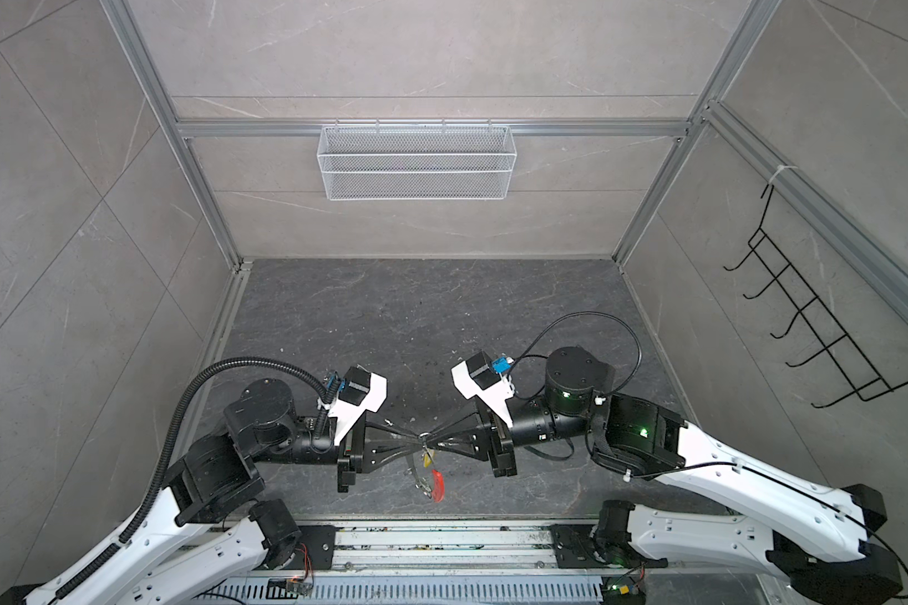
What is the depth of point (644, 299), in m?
1.180
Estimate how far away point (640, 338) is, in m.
1.062
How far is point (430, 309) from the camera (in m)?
1.114
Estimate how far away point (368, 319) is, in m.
1.094
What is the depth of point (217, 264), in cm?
119.5
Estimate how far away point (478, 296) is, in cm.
114.2
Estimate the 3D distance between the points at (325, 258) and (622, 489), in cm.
94.9
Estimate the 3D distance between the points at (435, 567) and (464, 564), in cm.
5.5
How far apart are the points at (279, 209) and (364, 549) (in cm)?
84.8
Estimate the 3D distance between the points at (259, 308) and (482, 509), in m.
0.753
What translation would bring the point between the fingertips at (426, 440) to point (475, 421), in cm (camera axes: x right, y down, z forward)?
5.7, -3.4, -3.0
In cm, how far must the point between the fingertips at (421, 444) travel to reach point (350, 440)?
9.6
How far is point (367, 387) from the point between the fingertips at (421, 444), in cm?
13.0
